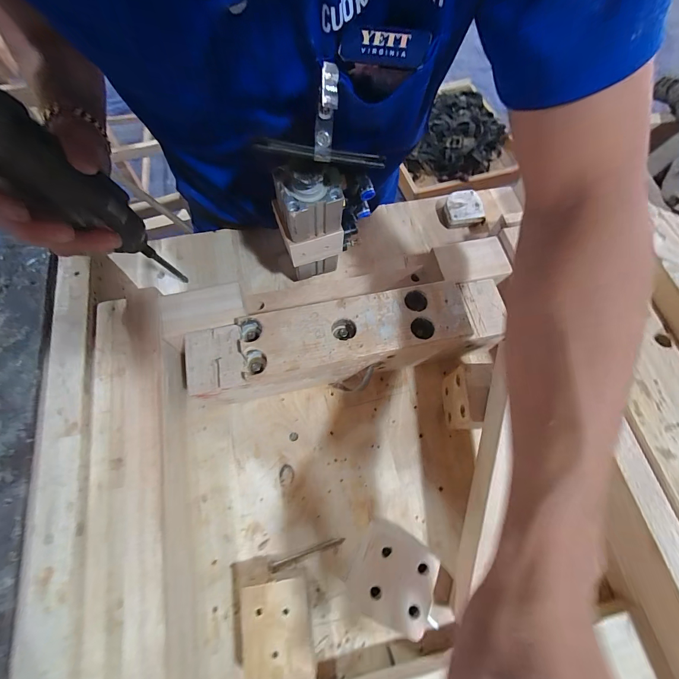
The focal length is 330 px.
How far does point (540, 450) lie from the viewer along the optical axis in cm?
17.7

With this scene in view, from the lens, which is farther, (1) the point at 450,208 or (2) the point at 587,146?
(1) the point at 450,208

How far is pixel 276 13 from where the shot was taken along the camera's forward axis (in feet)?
0.618

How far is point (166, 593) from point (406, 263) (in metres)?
0.425

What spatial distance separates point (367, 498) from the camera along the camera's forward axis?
34.7 cm

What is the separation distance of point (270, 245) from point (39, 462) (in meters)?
0.333

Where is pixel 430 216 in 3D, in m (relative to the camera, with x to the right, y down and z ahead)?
(0.135, -0.182, 0.491)

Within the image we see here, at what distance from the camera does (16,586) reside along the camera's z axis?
0.240 m

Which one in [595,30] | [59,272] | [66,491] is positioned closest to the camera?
[595,30]

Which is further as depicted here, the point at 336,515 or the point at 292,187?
the point at 336,515

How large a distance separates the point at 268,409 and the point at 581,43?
1.215ft

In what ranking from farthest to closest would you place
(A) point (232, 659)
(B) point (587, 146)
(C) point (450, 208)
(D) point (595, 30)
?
(C) point (450, 208)
(A) point (232, 659)
(B) point (587, 146)
(D) point (595, 30)

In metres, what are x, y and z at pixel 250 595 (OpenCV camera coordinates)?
(-0.077, 0.222, 0.287)

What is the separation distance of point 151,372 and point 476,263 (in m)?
0.356

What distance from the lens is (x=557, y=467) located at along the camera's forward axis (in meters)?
0.168

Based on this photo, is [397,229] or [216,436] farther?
[397,229]

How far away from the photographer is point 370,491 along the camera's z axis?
350 mm

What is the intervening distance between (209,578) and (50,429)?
200 mm

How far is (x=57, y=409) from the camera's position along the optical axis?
29.2 cm

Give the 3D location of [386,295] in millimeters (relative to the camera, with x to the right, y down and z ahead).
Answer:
(48, -45, 339)

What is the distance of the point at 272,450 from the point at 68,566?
180 millimetres

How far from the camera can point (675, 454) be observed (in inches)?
11.29

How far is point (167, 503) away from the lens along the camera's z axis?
274 millimetres
